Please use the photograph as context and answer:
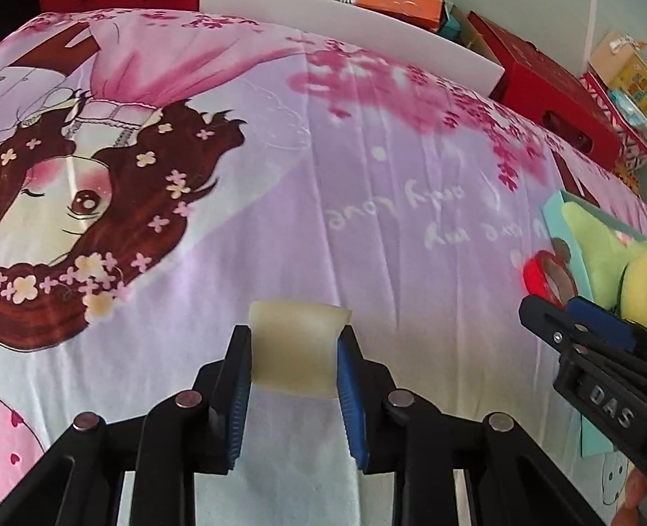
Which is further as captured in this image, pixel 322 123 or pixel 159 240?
pixel 322 123

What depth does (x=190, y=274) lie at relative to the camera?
15.7 centimetres

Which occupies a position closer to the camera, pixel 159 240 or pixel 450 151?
pixel 159 240

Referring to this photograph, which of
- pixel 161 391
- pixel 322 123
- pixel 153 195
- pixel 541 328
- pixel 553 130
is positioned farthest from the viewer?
pixel 553 130

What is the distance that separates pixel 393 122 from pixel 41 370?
298 mm

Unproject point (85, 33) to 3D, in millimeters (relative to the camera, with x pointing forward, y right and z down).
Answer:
(225, -241, -238)

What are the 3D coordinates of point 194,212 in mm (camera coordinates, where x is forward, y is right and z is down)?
(172, -69, -27)

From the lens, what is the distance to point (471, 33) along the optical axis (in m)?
0.445

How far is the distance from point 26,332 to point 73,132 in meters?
0.141

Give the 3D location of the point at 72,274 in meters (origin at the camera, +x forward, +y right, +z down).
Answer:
(0.137, -0.125, 0.007)

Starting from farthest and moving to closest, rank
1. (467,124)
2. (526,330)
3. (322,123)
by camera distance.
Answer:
(467,124) → (322,123) → (526,330)

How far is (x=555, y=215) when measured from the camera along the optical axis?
25.5cm

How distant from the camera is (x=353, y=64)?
0.297 metres

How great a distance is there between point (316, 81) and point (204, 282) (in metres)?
0.205

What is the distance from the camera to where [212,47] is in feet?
0.843

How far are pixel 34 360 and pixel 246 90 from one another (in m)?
0.233

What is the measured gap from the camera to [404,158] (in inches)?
9.66

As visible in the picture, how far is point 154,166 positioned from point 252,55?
0.529 feet

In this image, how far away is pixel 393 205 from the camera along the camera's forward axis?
8.56 inches

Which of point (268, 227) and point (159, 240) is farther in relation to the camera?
point (268, 227)

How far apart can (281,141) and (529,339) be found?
8.54 inches

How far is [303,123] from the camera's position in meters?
0.232

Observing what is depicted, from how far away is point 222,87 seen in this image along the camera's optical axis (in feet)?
0.754
